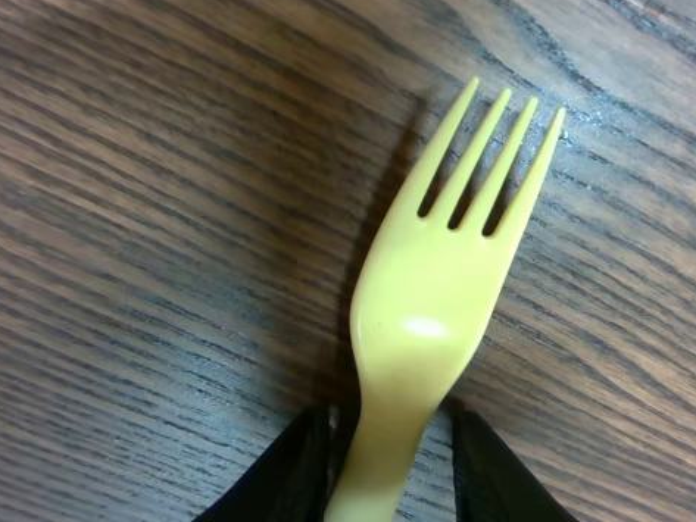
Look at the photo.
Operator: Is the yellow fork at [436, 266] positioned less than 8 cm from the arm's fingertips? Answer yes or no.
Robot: yes
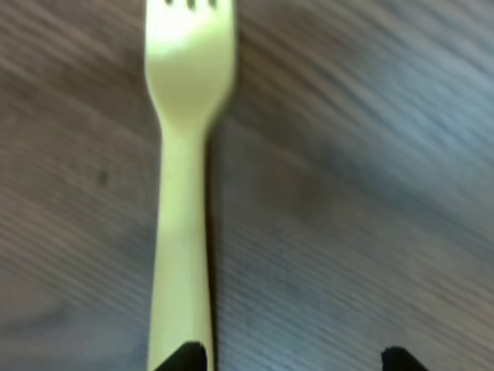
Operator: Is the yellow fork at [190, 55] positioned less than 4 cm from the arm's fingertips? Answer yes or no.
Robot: no
